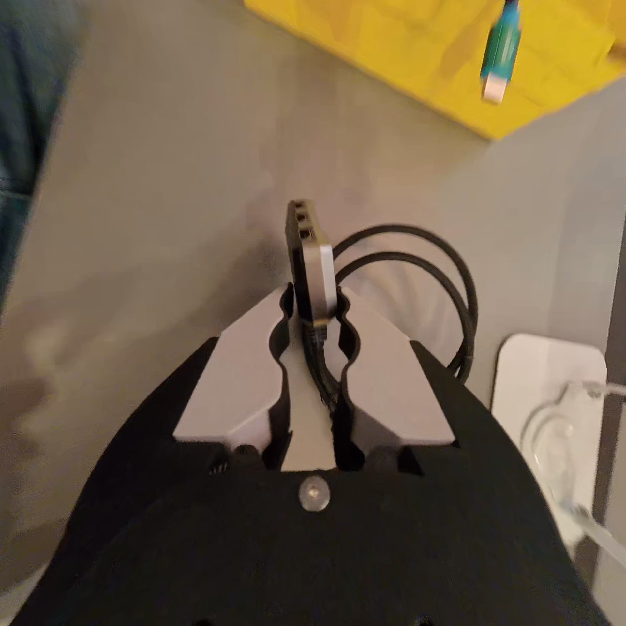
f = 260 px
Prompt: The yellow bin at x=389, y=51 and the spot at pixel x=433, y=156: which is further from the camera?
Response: the spot at pixel x=433, y=156

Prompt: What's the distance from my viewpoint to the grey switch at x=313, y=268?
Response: 115mm

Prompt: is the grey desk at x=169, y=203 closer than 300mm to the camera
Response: yes

